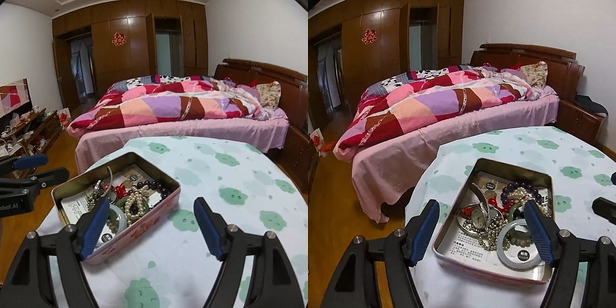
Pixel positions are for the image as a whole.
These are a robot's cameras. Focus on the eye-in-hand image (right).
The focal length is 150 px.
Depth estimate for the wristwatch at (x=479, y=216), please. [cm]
22 cm.
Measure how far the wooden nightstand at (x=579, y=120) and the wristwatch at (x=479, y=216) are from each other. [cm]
162 cm.
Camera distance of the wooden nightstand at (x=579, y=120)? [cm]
123 cm.
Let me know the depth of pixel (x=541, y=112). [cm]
128 cm.
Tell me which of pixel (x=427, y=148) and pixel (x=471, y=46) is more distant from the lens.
Pixel (x=471, y=46).
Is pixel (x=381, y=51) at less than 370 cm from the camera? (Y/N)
Y.
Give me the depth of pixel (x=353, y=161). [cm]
66 cm.
